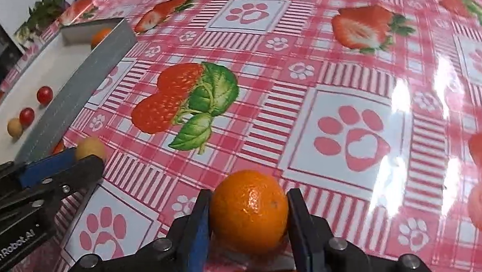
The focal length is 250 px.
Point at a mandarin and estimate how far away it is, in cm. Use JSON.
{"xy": [250, 211], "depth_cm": 9.7}
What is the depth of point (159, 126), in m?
0.181
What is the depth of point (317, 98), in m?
0.165
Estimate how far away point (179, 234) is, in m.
0.085
